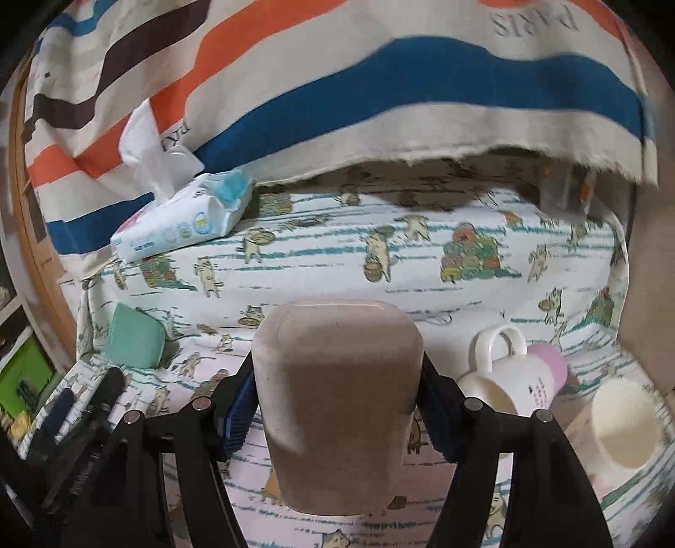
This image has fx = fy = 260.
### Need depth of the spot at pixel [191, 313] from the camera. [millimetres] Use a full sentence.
The distance from the camera to the spot at pixel [191, 313] is 313 mm.

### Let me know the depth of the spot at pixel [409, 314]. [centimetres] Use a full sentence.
The spot at pixel [409, 314] sits 28.0 cm from the camera.

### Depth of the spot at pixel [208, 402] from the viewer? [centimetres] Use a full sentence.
The camera sees the spot at pixel [208, 402] at a depth of 7.4 cm.

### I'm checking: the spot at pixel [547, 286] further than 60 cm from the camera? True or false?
False.

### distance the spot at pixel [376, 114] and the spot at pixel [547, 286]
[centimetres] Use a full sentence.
The spot at pixel [376, 114] and the spot at pixel [547, 286] sit about 29.4 cm from each other.

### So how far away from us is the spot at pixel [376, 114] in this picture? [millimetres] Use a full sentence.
The spot at pixel [376, 114] sits 203 mm from the camera.

